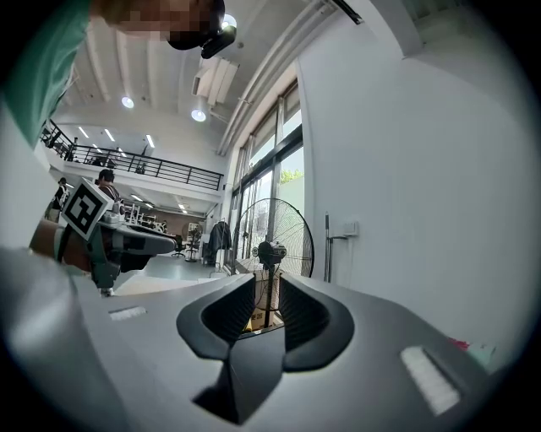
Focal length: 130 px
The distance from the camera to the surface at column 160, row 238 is 15.9 centimetres.
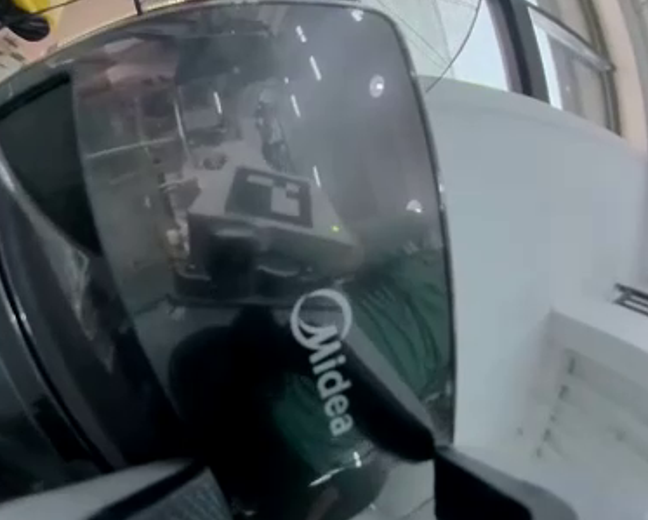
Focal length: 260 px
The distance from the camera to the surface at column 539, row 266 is 120.0 centimetres.
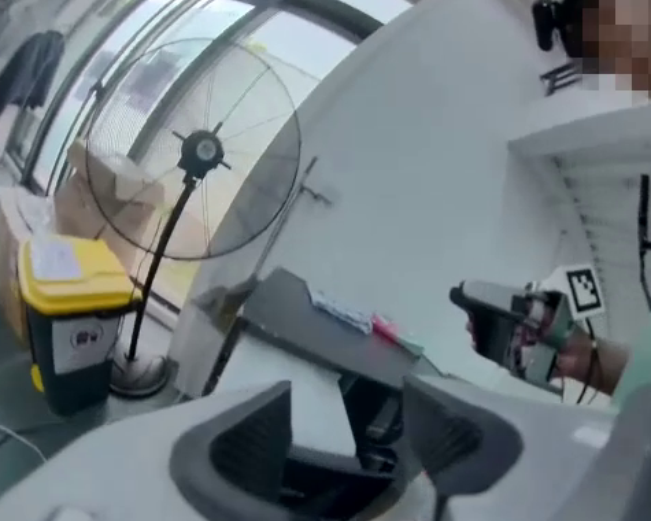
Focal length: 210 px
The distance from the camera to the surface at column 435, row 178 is 106.1 centimetres.
